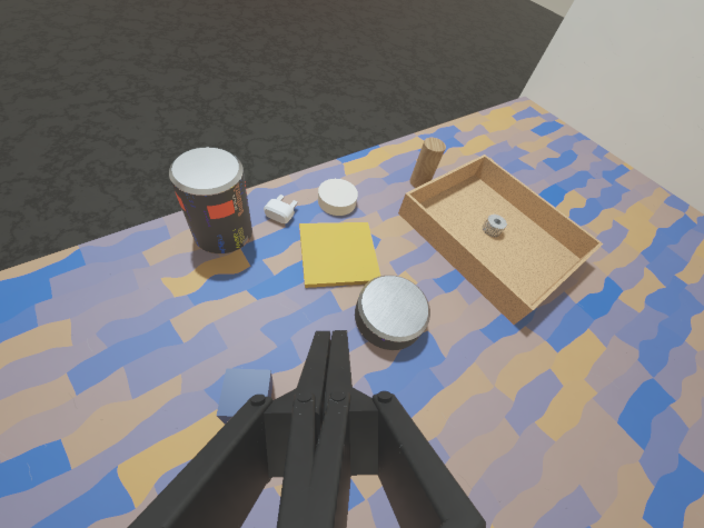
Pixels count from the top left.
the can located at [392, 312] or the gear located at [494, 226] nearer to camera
The can
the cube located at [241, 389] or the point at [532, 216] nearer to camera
The cube located at [241, 389]
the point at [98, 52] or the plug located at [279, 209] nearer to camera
The plug located at [279, 209]
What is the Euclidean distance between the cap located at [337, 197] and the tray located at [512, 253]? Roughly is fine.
27 cm
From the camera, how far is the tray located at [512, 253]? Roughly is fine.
49 cm
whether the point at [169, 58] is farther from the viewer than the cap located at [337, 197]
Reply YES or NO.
YES
